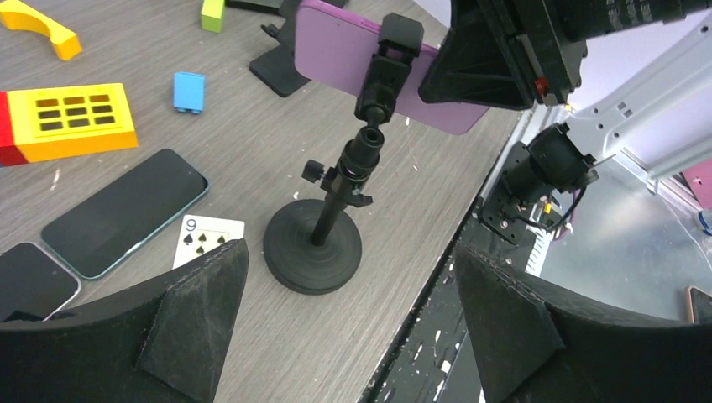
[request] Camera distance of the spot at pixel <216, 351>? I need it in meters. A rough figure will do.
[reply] About 0.12 m
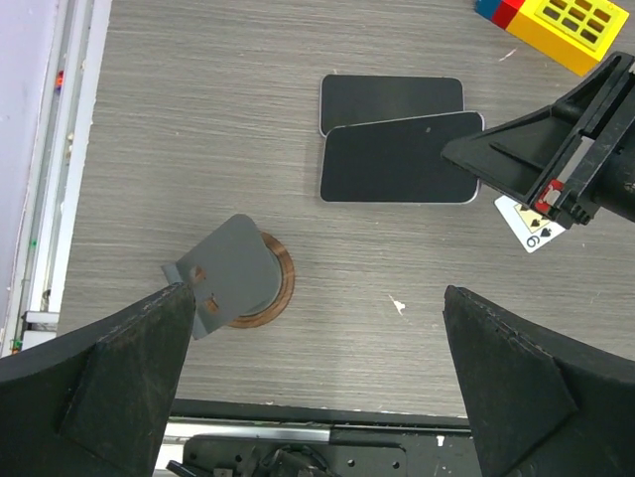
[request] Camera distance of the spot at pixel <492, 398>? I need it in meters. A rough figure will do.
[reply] About 0.11 m
